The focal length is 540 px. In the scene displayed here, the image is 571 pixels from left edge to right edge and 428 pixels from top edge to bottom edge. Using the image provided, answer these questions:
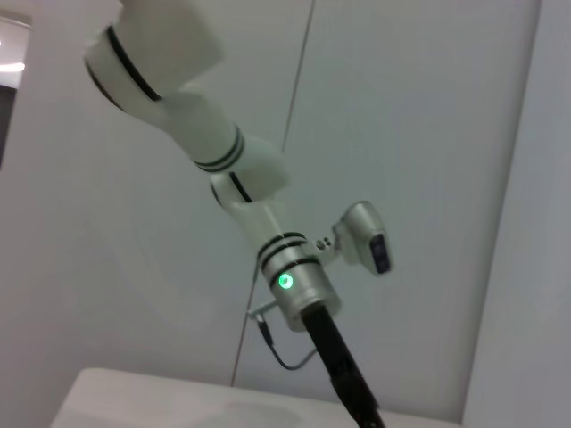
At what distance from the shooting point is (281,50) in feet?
2.626

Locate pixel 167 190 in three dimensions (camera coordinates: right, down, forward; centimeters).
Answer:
(-18.0, -3.6, 78.5)

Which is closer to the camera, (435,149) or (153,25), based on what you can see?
(153,25)

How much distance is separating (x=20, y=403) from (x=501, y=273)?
2.402 feet

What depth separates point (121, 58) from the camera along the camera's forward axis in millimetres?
405

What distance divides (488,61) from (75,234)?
0.682 m

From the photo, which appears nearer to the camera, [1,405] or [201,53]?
[201,53]

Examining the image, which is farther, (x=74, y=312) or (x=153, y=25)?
(x=74, y=312)

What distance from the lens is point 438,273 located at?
0.880 metres

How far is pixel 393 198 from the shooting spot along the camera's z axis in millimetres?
855

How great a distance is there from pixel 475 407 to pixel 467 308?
0.501 ft

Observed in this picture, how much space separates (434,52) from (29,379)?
76.7 cm

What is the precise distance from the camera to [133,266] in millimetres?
782

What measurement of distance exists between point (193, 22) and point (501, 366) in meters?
0.671

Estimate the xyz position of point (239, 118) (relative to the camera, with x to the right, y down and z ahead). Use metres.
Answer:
(-0.077, -0.143, 0.796)

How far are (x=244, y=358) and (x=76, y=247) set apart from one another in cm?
29.2

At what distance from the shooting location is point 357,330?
0.856m

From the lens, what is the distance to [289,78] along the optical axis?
0.806m

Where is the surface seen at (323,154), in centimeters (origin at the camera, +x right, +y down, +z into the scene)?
(4.9, -9.3, 82.6)

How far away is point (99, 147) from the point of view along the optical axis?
0.766 metres

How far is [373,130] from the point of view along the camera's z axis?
83.9 centimetres
